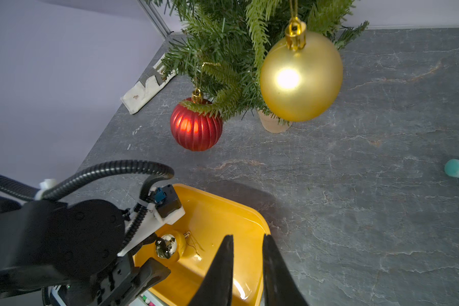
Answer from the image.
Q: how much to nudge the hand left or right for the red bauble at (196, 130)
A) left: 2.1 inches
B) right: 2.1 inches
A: A) left: 2.1 inches
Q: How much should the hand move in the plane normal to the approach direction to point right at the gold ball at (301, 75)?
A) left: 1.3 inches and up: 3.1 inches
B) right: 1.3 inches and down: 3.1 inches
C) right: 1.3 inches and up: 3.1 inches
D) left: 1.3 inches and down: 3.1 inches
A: C) right: 1.3 inches and up: 3.1 inches
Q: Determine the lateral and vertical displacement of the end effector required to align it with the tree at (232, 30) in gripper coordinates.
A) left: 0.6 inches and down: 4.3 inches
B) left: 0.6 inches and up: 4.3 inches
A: B) left: 0.6 inches and up: 4.3 inches
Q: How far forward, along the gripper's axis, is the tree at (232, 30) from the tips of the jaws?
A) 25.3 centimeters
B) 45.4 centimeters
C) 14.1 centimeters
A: C) 14.1 centimeters
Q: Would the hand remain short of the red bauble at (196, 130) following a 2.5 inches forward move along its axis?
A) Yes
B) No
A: A) Yes
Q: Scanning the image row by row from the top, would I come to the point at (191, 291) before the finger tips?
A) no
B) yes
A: A) no
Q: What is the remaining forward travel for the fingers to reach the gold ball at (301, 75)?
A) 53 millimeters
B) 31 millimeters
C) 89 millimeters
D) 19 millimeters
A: A) 53 millimeters
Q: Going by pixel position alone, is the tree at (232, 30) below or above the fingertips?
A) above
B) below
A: A) above
